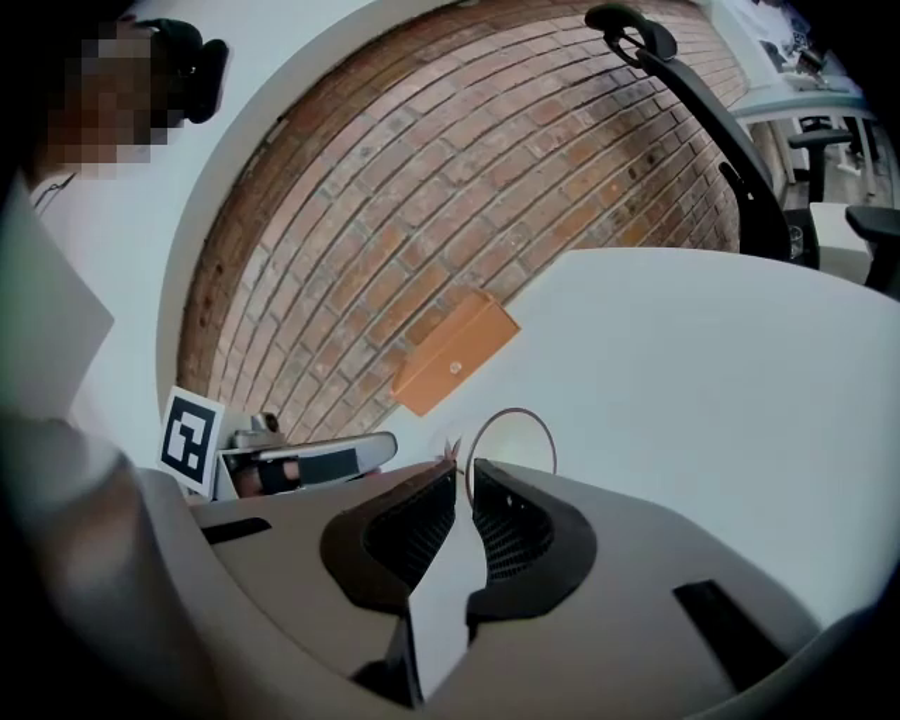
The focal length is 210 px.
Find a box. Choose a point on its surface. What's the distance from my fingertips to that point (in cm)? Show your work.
Where the fingertips would meet: pixel (443, 457), depth ≈ 10.7 cm
Box: pixel (480, 326), depth ≈ 32.8 cm
Ahead = object depth − fingertip depth = 32.8 − 10.7 = 22.1 cm
Right of the fingertips ≈ 4.4 cm
Down from the fingertips ≈ -10.2 cm
Straight-line distance = √(ahead² + right² + down²) = √(22.1² + 4.4² + (-10.2)²) = 24.7 cm
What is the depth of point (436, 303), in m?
0.45
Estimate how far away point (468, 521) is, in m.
0.16
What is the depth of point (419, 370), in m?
0.35
